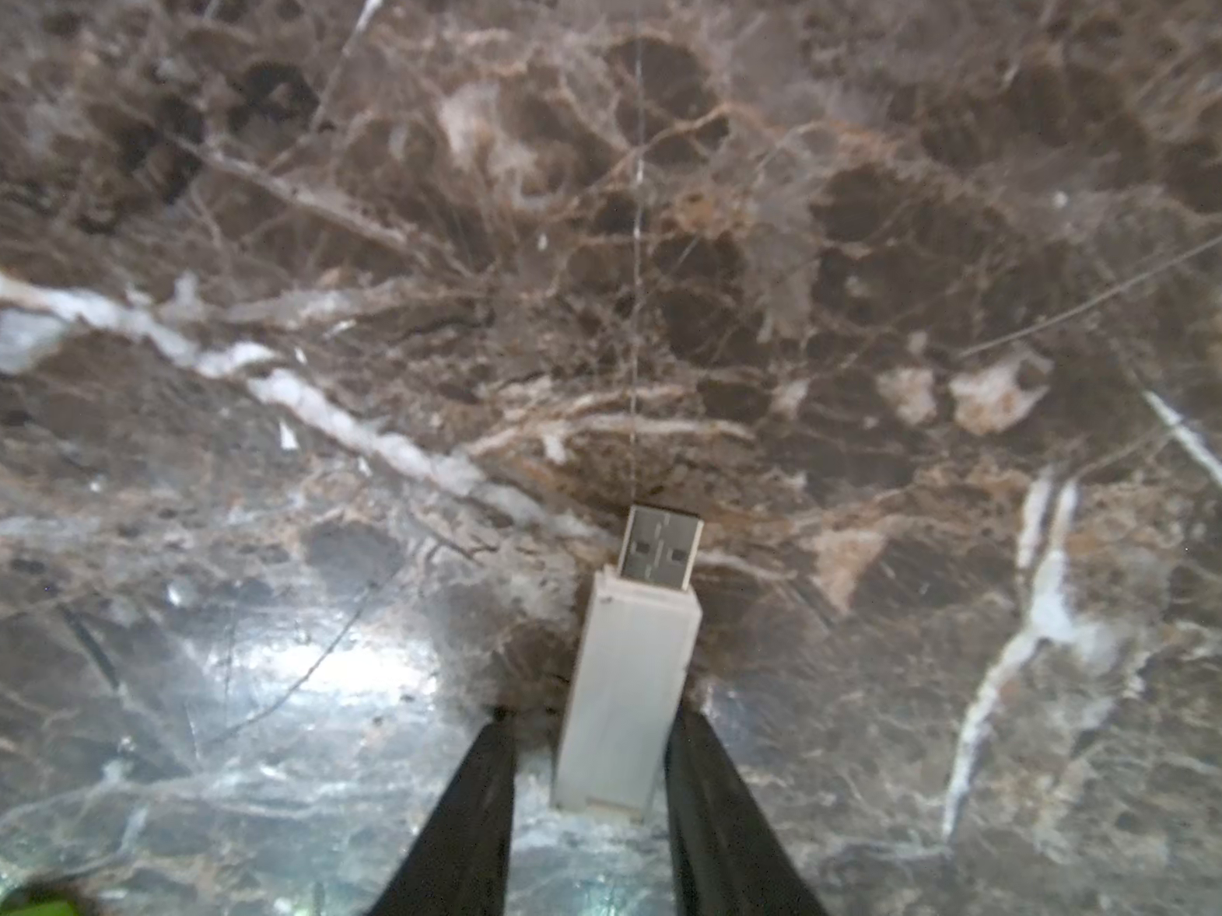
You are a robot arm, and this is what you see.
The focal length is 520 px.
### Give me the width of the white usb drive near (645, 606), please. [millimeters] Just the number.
18

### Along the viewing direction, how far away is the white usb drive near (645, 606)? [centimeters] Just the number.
8.5

